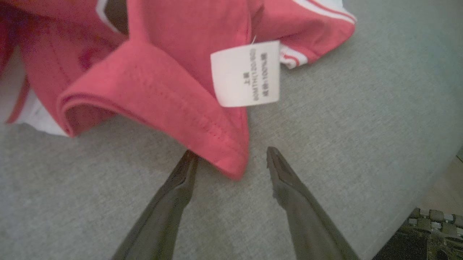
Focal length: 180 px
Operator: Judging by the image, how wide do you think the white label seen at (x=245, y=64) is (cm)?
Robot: 3.1cm
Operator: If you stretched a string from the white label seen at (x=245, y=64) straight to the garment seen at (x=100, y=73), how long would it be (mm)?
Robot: 56mm
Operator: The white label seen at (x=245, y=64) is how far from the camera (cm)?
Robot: 7.7cm
